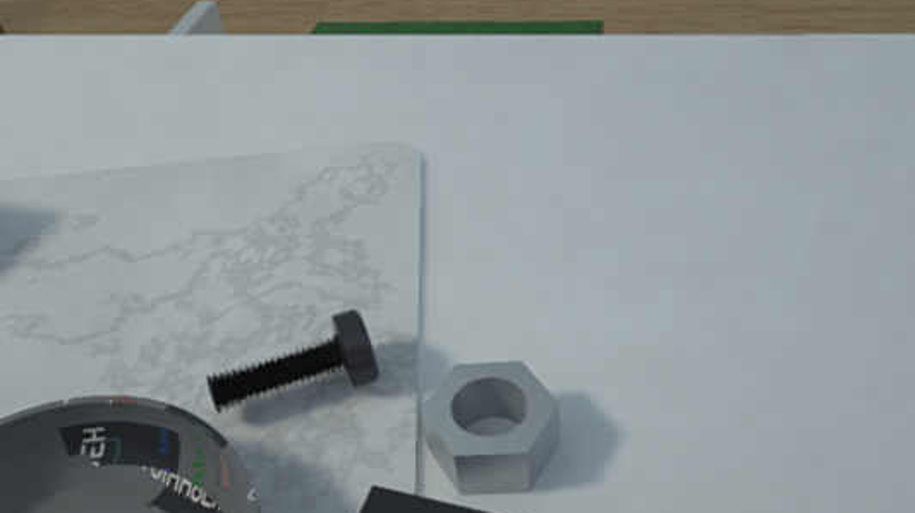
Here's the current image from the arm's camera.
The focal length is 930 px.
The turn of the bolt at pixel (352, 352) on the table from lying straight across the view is 20 degrees.
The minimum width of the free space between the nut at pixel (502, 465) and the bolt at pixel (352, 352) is 2cm.
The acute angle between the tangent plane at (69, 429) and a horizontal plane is 78 degrees.
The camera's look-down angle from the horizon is 40 degrees.
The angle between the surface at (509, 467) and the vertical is 0 degrees.
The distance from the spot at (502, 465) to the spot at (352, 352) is 5cm.
